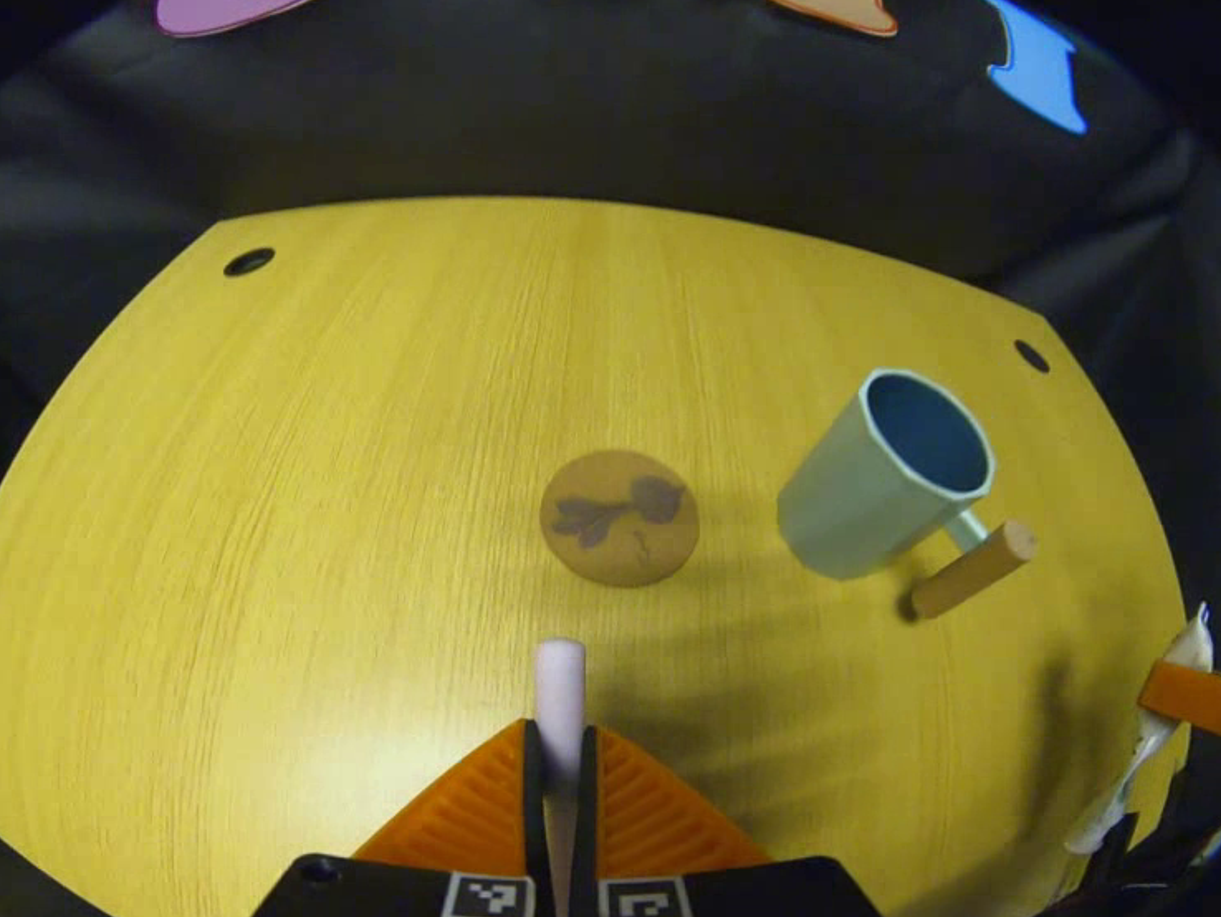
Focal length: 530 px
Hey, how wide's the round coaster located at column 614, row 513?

approximately 9 centimeters

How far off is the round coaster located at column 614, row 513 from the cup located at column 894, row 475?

approximately 14 centimeters

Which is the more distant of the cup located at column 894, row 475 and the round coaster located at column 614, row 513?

the round coaster

